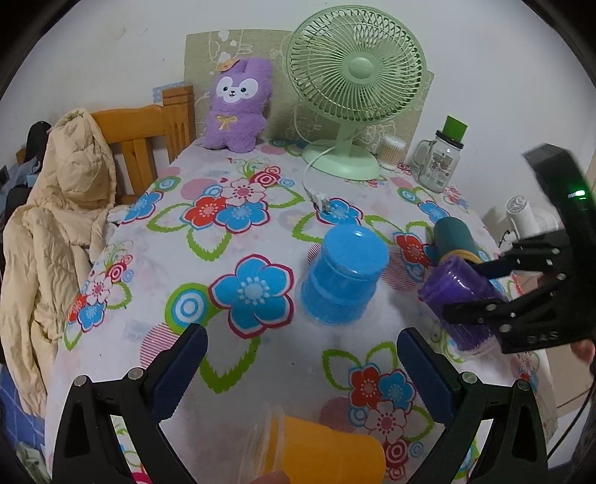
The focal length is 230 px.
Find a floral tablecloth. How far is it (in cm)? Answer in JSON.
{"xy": [223, 282], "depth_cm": 22.4}
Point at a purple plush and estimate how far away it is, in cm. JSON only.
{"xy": [238, 104], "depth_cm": 36.2}
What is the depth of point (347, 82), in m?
0.252
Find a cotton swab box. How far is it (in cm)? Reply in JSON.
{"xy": [389, 150], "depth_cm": 45.8}
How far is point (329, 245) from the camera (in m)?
0.166
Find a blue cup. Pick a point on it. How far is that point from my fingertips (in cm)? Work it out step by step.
Where the fingertips would meet: at (299, 319), depth ≈ 13.1 cm
Blue cup: at (341, 273), depth ≈ 16.0 cm
Forward = object depth - fingertip depth = 16.0 - 13.1 = 2.9 cm
Right of the fingertips ≈ 2.9 cm
Down from the fingertips ≈ -2.5 cm
Straight-line distance = √(forward² + right² + down²) = √(2.9² + 2.9² + (-2.5)²) = 4.8 cm
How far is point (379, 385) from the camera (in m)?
0.174
